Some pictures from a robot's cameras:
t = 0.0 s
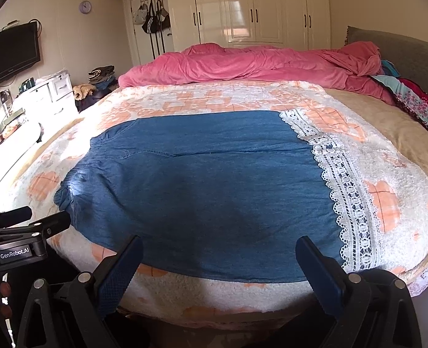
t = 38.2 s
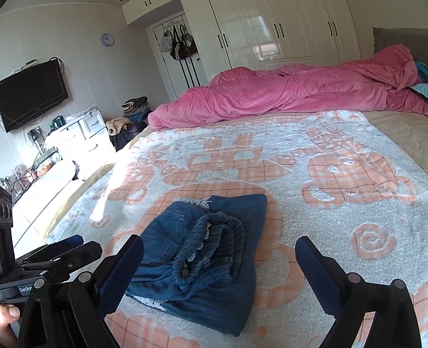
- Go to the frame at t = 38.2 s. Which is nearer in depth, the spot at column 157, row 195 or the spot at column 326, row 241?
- The spot at column 326, row 241
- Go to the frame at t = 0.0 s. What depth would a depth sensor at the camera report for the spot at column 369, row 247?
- 5.8 inches
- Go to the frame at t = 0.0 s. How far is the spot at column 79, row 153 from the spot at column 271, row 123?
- 18.7 inches
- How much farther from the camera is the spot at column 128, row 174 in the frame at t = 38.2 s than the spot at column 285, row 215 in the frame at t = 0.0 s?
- 16.5 inches
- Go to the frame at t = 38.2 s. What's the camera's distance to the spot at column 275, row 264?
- 8.6 inches
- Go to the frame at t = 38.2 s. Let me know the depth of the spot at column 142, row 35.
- 100.5 inches
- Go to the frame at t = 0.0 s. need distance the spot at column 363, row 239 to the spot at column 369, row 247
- 0.6 inches
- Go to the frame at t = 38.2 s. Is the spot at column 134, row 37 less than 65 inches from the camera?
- No
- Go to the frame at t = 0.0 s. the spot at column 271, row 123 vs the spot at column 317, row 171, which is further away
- The spot at column 271, row 123
